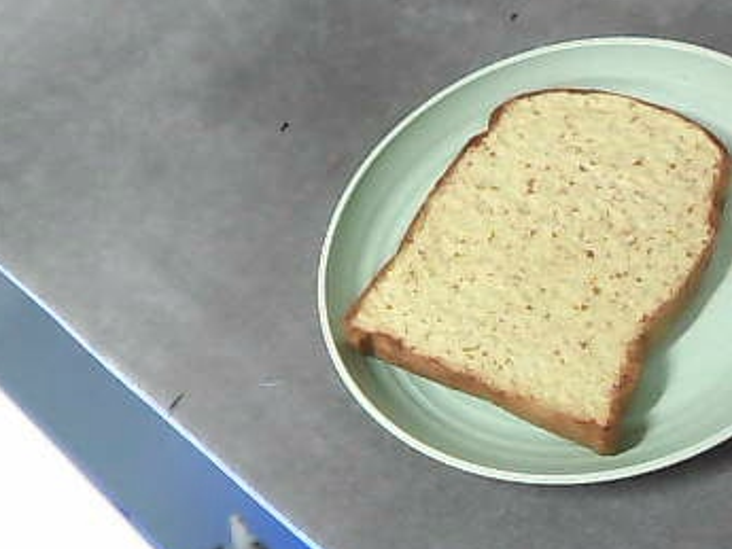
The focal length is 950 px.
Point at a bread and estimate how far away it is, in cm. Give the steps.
Position in the image: (561, 240)
Edge pixels: (432, 191), (677, 308)
Size in the image = √((677 - 432)² + (308 - 191)²) = 272 px
Actual size ≈ 11.0 cm
Depth = focal length × actual size / size in the image = 950 × 11.0 / 272 = 38.4 cm
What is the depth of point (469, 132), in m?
0.423
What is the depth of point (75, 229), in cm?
51.7
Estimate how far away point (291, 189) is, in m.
0.470
